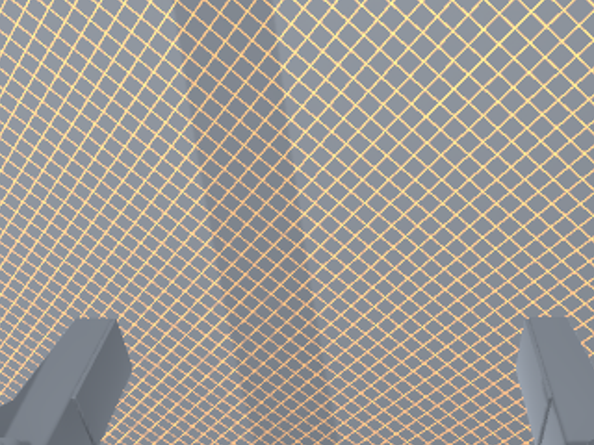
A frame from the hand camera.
Depth estimate for point x=80, y=108, please. ~341 millimetres
point x=32, y=41 further than 200 millimetres from cam yes
how much further back is point x=270, y=293 compared to point x=479, y=267 ~50 millimetres
Can you tell how far point x=366, y=394 is from the camera? ~399 millimetres
Tell me the distance between the camera and point x=344, y=425. ~420 millimetres
In this picture, how far from the camera is point x=134, y=240? ~382 millimetres
